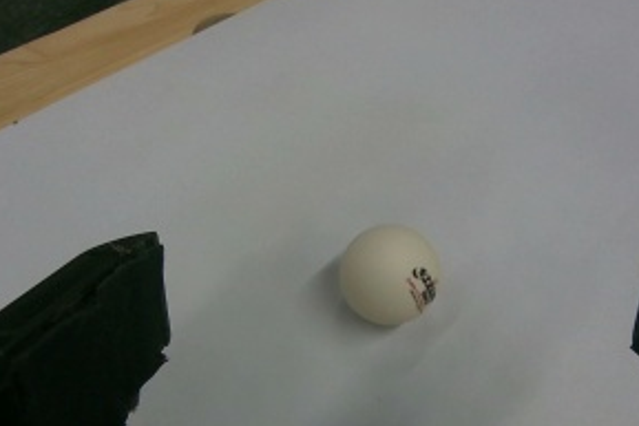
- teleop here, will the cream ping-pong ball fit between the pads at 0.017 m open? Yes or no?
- No
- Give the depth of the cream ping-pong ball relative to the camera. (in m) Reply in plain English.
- From where the picture was taken, the cream ping-pong ball is about 0.177 m away.
